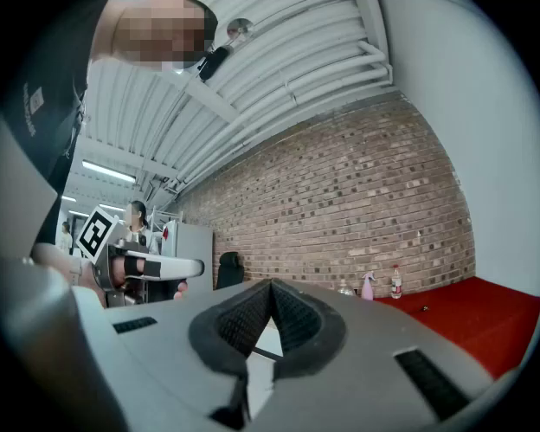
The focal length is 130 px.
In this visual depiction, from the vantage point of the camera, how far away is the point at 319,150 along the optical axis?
3.692ft

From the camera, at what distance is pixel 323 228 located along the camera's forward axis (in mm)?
1005

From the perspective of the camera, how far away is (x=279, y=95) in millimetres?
992

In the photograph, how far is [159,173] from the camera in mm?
2287

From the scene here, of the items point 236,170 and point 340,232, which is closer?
point 340,232

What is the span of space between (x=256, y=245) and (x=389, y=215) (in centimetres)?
120.8

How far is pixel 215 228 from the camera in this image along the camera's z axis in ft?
5.93

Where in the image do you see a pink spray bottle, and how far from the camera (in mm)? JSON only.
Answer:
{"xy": [366, 285], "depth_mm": 699}

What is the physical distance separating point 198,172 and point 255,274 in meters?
1.89

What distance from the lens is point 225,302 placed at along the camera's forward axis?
2.56 inches

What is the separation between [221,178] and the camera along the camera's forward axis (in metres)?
1.95

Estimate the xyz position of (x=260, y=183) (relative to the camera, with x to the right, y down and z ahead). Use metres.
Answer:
(-0.104, -0.365, 1.462)

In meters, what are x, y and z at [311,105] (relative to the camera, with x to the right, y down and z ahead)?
(0.423, -1.151, 1.085)

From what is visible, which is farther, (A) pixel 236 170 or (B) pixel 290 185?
(A) pixel 236 170

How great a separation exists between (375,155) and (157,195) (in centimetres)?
423.0

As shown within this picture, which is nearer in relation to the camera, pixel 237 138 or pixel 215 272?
pixel 237 138

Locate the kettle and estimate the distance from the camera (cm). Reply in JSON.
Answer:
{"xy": [344, 289], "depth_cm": 55.5}

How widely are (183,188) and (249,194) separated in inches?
74.51

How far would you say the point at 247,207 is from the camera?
152.1 cm
